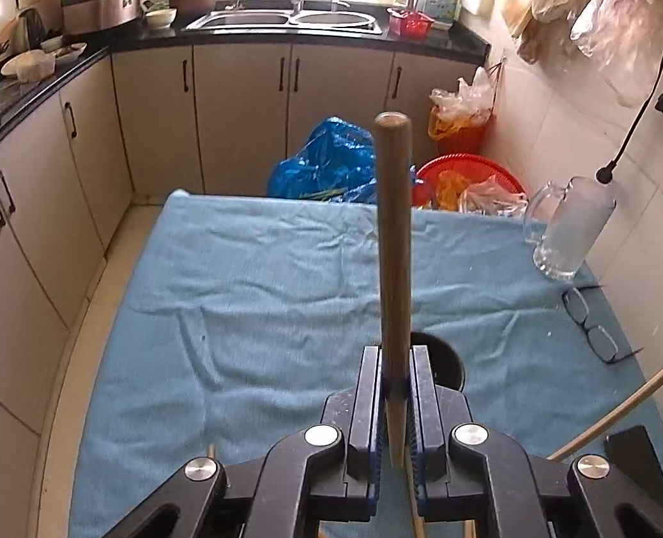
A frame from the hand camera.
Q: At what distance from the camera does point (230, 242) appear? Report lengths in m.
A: 0.539 m.
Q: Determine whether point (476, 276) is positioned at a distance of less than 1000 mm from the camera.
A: Yes.
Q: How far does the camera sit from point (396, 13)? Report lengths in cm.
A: 124.2 cm.
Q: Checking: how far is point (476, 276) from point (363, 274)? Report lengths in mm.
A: 163 mm.
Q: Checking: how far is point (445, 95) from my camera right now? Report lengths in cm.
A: 116.4 cm.
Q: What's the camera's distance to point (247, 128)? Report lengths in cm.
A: 143.5 cm.
